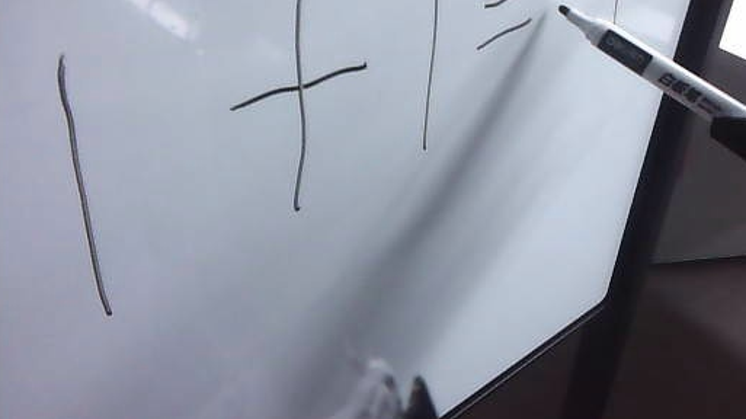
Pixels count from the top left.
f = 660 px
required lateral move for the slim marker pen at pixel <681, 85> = Right
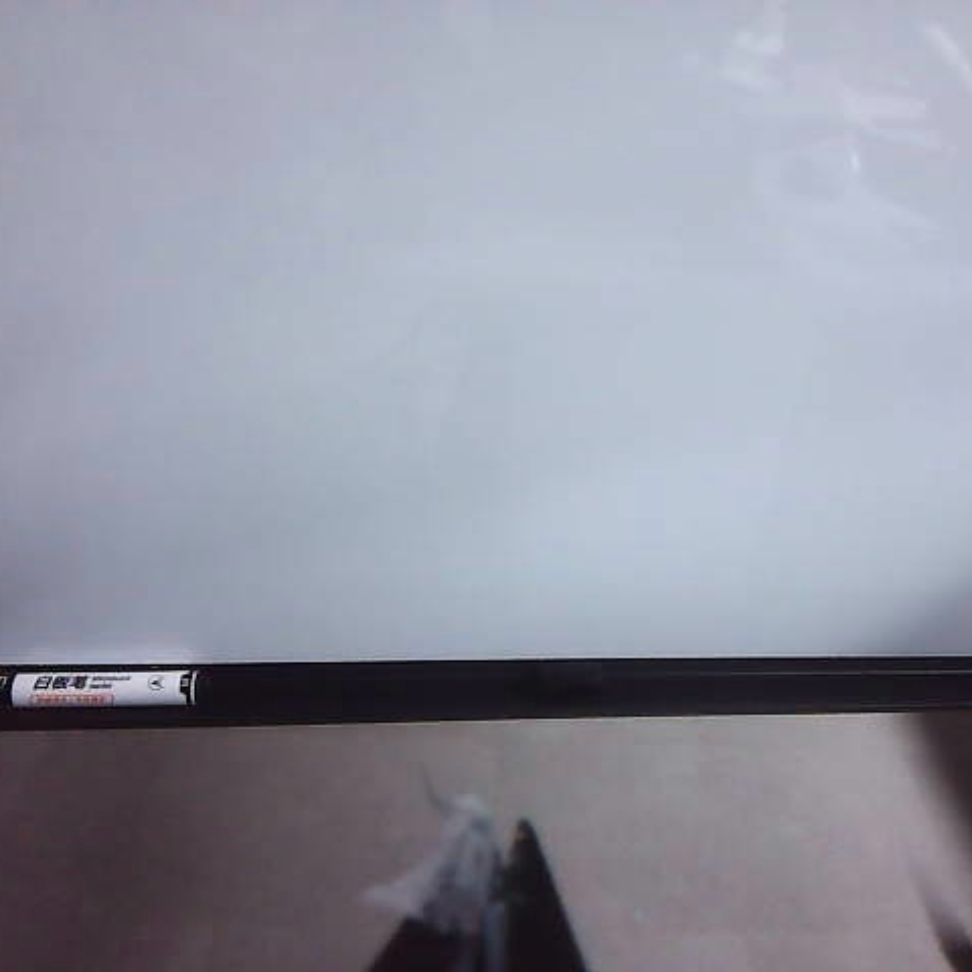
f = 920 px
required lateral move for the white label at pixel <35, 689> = Left
